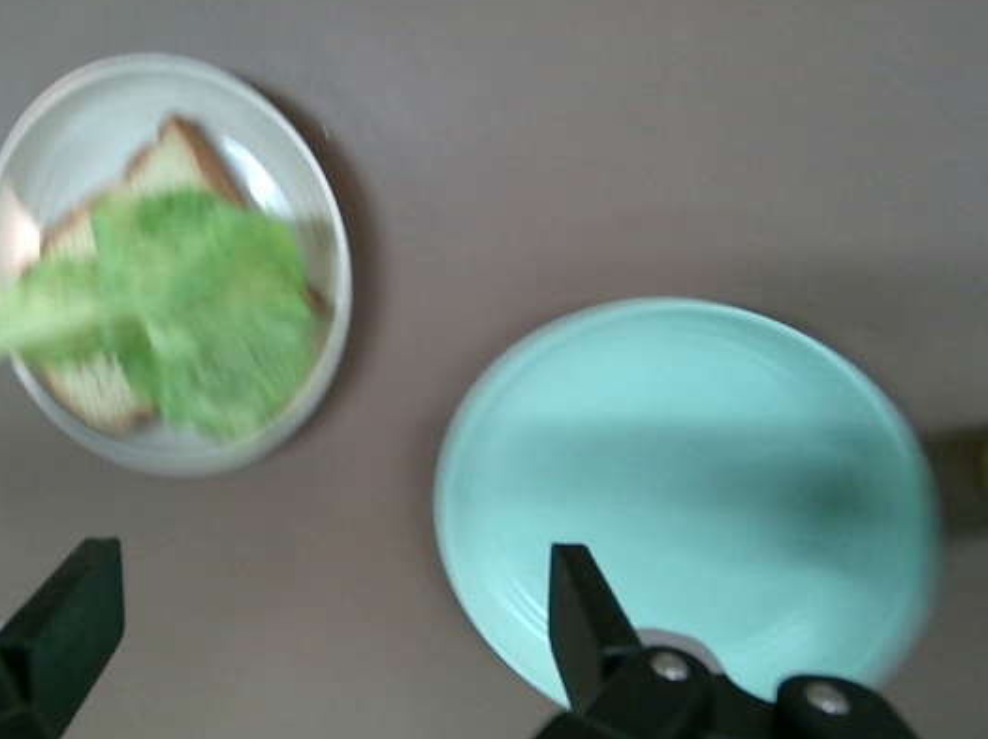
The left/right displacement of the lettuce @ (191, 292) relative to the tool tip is 8 centimetres left.
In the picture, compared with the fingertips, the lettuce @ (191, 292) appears higher.
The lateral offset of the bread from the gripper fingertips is 14 centimetres left.
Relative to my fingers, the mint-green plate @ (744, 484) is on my right.
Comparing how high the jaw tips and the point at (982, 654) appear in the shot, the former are higher.
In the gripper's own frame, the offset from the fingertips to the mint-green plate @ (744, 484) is 17 centimetres right, 4 centimetres down and 15 centimetres forward.
